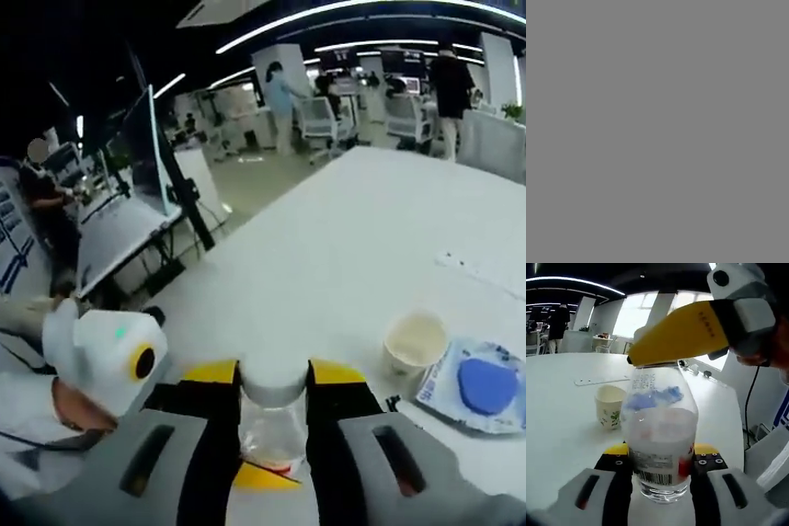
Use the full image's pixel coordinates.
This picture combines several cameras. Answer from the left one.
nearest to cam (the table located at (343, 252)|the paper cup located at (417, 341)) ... the paper cup
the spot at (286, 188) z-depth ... 244 cm
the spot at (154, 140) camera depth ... 32 cm
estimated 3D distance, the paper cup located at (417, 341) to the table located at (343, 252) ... 25 cm
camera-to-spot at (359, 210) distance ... 51 cm
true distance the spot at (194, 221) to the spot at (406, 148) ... 273 cm
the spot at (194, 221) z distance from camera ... 61 cm
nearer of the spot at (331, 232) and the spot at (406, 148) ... the spot at (331, 232)
